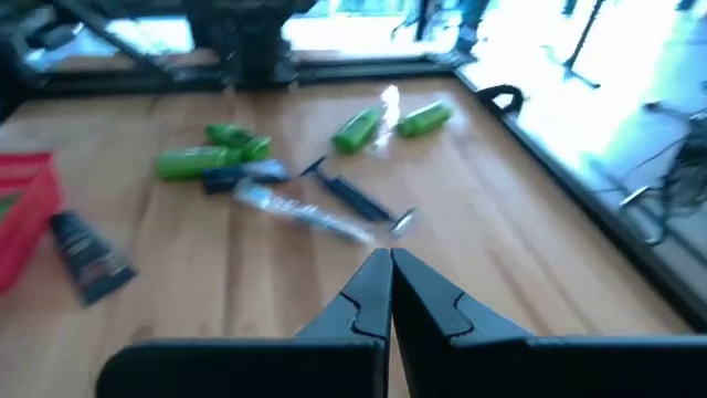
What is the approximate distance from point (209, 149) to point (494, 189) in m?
0.360

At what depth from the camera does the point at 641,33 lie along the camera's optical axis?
3.617 metres

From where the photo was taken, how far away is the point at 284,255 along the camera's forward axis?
35.8cm

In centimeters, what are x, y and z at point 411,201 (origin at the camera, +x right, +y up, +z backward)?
(6.1, -0.4, -42.7)

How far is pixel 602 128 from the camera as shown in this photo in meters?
2.299

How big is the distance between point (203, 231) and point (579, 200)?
1.427ft

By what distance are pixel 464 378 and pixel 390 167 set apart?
429 mm

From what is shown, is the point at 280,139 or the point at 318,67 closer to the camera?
the point at 280,139

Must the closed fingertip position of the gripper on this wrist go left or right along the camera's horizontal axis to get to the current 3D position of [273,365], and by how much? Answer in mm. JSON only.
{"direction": "left", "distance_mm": 19}

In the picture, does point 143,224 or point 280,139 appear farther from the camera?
point 280,139

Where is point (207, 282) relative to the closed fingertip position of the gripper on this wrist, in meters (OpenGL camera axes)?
(-0.153, -0.060, -0.222)

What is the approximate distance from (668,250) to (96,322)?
1993mm

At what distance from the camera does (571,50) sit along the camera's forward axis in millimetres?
3113

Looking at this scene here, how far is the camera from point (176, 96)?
1.923 feet

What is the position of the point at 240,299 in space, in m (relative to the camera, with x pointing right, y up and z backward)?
(-0.108, -0.091, -0.320)

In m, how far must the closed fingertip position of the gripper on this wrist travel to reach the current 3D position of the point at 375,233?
0.276

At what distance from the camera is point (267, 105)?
1.894ft

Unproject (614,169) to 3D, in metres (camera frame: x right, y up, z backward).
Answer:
(1.410, 0.157, -1.963)

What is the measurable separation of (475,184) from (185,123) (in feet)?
1.395

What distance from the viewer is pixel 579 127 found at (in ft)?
7.510

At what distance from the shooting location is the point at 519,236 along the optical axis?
1.293 feet

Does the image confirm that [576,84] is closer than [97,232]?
No

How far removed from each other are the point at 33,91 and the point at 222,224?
436 millimetres

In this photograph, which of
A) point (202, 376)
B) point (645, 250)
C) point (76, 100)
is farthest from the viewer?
point (76, 100)

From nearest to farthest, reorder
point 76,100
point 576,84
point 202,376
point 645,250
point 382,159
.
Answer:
1. point 202,376
2. point 645,250
3. point 382,159
4. point 76,100
5. point 576,84

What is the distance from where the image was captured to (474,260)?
1.197 feet

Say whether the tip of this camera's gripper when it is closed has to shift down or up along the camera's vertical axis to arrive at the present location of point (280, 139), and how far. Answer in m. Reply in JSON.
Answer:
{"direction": "up", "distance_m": 0.101}
